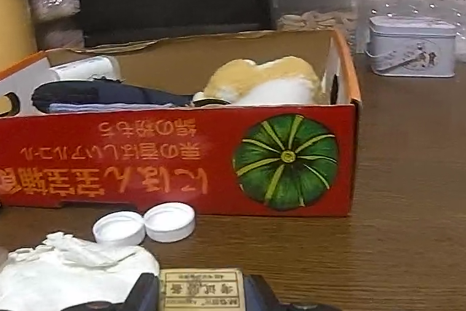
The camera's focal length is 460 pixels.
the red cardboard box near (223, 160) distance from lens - 10.2 in
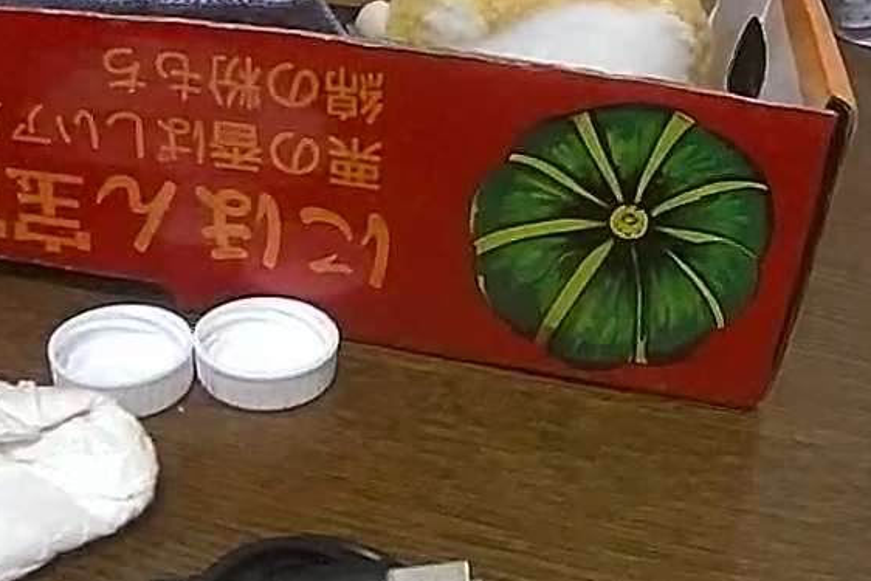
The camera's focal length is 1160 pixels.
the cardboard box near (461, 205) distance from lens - 9.0 in
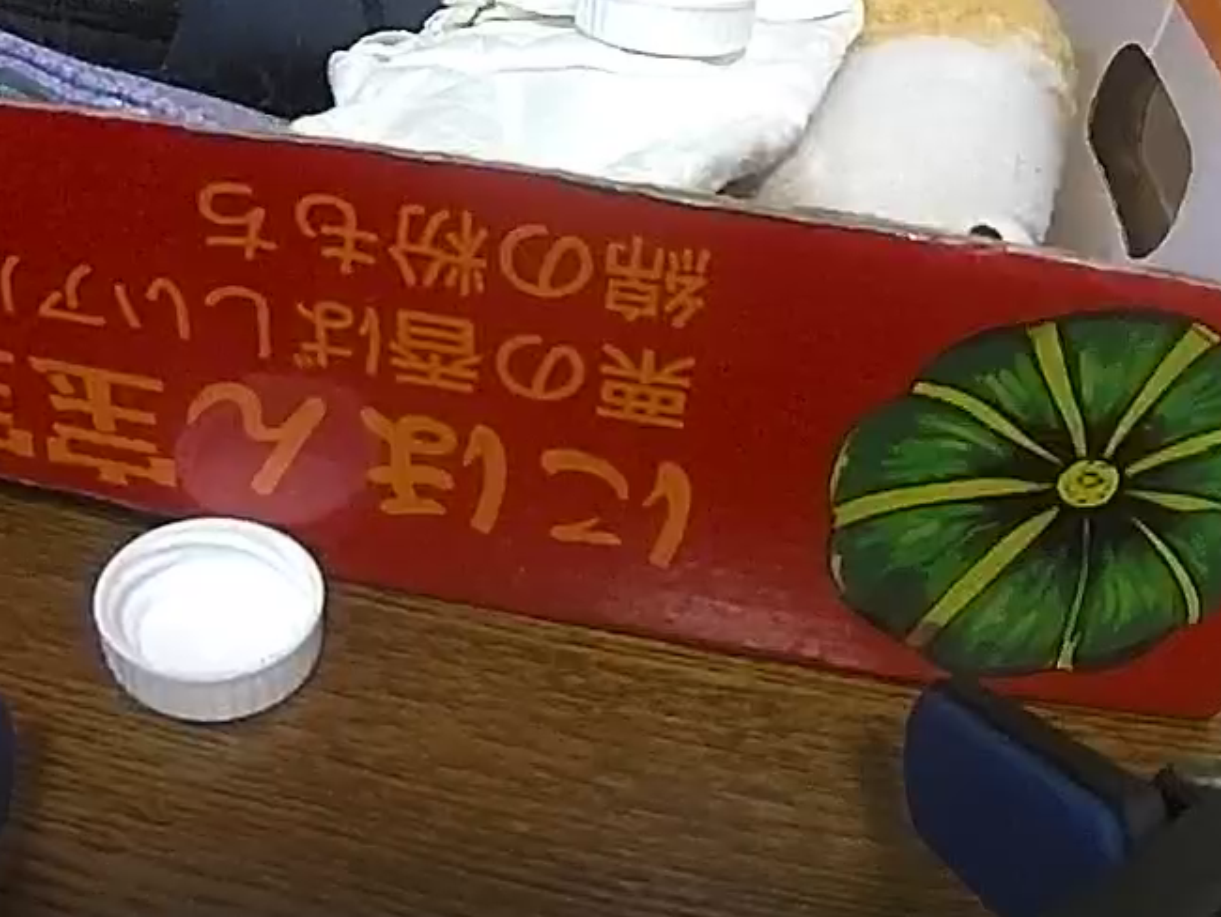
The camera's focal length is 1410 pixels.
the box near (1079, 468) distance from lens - 6.1 in
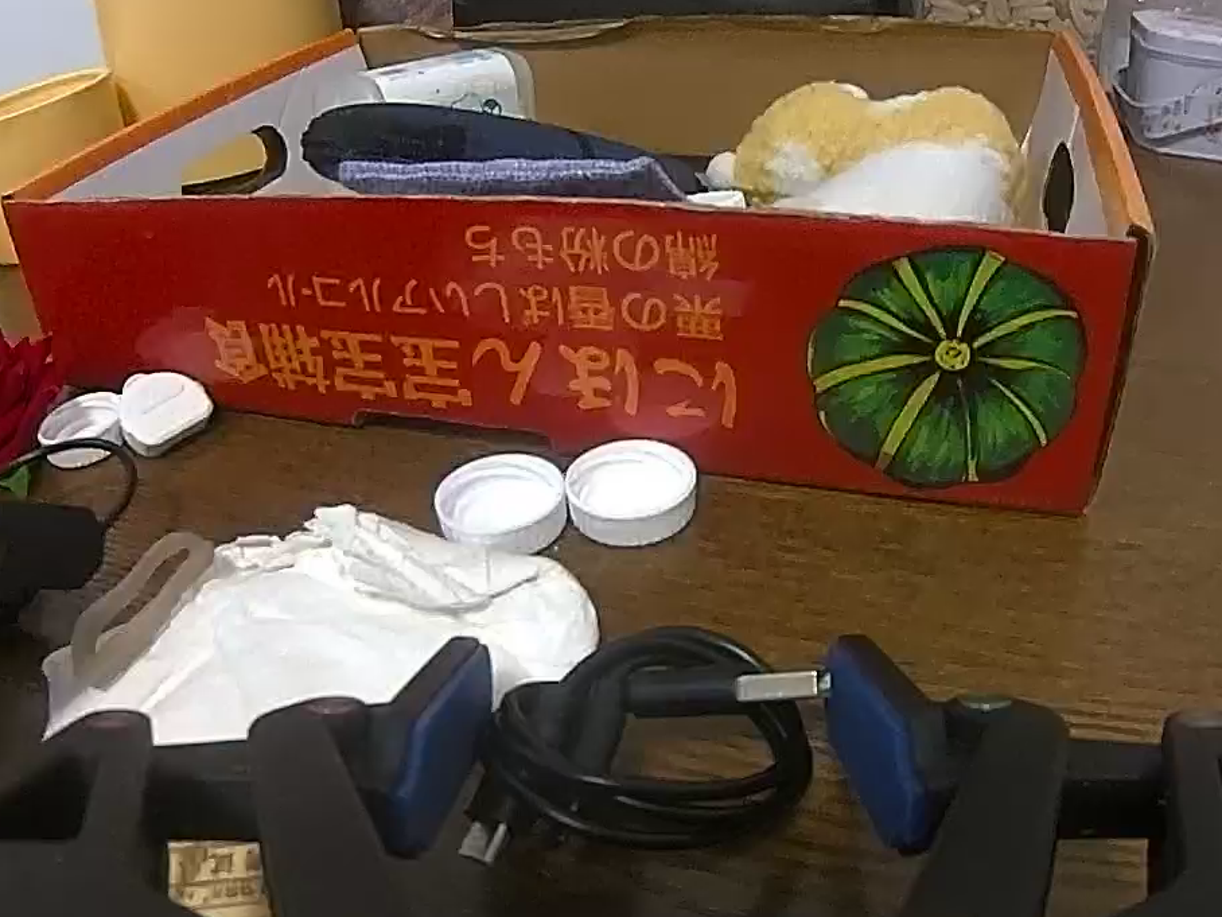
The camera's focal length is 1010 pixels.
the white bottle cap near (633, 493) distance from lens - 9.0 in
